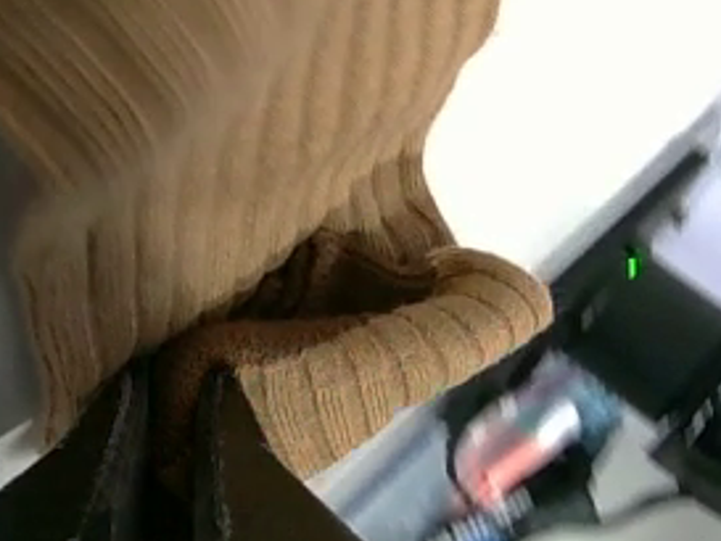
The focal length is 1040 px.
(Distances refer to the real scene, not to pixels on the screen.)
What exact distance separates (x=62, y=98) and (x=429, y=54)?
64mm

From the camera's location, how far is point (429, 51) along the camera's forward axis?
0.461 feet

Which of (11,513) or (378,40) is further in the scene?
(378,40)

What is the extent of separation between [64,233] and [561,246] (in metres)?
0.34

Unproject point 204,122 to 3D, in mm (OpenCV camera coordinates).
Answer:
(-16, -16, 107)

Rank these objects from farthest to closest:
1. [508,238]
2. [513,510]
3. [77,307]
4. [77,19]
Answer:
[513,510] > [508,238] > [77,307] > [77,19]

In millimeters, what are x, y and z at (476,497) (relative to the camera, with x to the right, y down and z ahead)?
(98, 195, 911)

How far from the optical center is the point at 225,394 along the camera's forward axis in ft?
0.42

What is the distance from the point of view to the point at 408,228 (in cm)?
16.5

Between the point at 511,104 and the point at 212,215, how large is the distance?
0.12 m

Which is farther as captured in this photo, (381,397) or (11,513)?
(381,397)

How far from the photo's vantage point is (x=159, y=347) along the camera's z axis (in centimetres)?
14.0

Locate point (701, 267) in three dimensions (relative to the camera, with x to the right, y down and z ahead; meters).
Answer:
(0.255, -0.002, 0.823)

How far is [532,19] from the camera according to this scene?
0.663 feet

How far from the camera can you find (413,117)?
0.15m

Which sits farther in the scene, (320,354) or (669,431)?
(669,431)

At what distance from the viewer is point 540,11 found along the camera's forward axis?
0.20 meters

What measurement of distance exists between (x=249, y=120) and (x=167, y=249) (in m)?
0.02

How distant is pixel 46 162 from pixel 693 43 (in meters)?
0.31

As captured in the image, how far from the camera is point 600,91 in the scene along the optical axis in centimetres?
29.2

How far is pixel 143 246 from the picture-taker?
11.9 cm

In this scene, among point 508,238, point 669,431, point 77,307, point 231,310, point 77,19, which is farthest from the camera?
point 669,431

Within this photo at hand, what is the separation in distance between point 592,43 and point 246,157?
15.0 cm
